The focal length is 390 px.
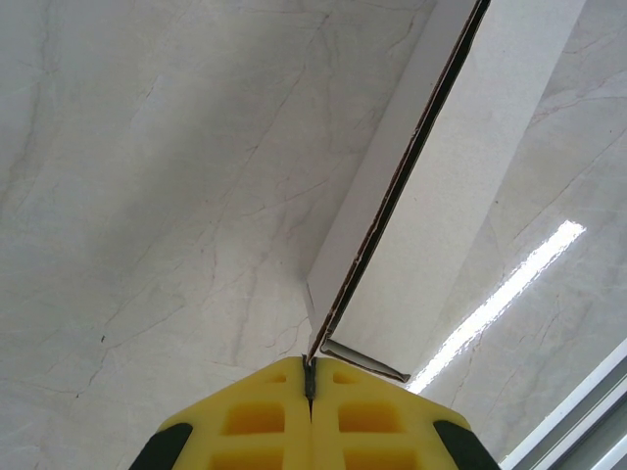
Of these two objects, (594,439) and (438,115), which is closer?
(438,115)

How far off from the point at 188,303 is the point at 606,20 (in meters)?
0.321

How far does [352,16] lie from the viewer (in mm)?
246

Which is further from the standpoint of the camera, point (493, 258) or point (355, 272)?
point (493, 258)

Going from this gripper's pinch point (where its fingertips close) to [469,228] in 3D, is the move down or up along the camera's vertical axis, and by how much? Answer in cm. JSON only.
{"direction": "up", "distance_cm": 3.7}

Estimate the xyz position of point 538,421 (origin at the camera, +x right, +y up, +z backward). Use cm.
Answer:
(14.7, -11.8, -24.3)

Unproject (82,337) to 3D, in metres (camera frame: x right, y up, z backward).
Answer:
(-0.151, -0.068, -0.256)

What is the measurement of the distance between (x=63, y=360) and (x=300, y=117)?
0.227 metres

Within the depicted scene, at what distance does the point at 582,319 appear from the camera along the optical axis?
0.791 feet

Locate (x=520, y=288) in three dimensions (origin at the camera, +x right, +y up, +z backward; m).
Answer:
(0.135, -0.033, -0.243)

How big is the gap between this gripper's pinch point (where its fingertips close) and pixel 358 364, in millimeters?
21

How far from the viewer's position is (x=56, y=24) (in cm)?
25.5

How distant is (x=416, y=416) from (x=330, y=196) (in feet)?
0.628

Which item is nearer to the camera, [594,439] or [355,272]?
[355,272]

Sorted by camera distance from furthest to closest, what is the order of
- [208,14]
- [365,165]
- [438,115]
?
[208,14] > [365,165] > [438,115]

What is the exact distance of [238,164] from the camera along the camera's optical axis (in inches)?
9.85

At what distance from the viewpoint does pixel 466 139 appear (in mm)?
109

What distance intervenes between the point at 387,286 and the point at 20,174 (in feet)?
0.881

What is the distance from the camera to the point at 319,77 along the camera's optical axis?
0.812 ft

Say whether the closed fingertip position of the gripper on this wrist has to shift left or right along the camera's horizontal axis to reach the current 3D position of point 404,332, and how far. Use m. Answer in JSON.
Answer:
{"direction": "right", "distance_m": 0.026}

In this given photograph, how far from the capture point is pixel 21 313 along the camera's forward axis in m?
0.258

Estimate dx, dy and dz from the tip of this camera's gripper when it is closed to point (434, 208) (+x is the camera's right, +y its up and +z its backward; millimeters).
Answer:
(35, 43, -16)

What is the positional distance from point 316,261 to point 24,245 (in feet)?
0.651

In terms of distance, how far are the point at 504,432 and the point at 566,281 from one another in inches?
4.11

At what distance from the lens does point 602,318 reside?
0.241 meters

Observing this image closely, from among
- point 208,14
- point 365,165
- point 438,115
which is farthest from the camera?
point 208,14

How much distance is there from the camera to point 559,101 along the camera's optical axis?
241 mm
